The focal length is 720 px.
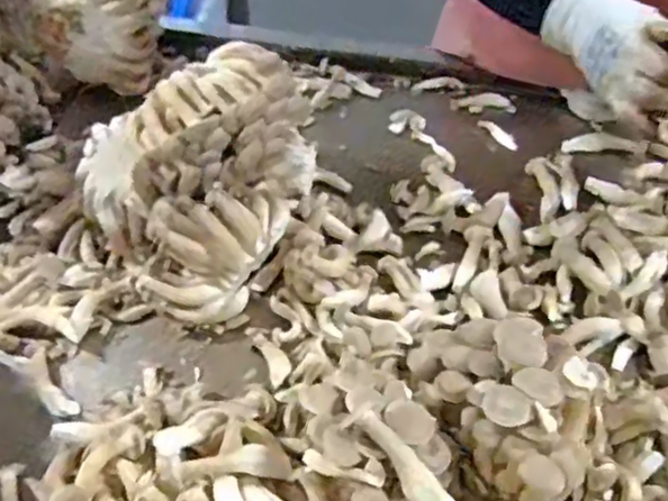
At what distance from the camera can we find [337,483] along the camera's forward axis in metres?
0.564

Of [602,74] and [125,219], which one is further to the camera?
[125,219]

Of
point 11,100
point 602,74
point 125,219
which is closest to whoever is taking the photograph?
point 602,74

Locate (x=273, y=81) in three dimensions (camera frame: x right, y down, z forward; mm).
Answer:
(-59, -164, 710)

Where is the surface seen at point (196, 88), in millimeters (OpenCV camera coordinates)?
(-133, -156, 703)

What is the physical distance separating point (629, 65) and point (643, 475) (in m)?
0.359

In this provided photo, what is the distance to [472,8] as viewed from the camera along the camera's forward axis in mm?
949

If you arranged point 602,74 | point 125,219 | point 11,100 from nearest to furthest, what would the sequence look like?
point 602,74
point 125,219
point 11,100

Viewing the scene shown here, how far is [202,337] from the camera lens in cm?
71.2

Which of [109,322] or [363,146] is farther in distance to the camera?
[363,146]

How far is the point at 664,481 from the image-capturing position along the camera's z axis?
23.95 inches

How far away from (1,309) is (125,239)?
5.43 inches

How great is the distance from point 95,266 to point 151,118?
0.179m

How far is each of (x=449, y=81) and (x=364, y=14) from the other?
35.65 inches

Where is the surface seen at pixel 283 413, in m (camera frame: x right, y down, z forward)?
(-0.046, 0.151, 0.652)

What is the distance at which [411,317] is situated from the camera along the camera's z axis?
2.291 feet

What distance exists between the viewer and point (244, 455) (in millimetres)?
573

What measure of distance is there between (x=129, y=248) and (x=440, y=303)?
329mm

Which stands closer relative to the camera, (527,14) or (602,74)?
(602,74)

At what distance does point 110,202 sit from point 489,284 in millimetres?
389

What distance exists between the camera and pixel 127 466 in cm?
58.7

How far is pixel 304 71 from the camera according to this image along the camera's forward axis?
968 millimetres

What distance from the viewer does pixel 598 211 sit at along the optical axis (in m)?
0.785
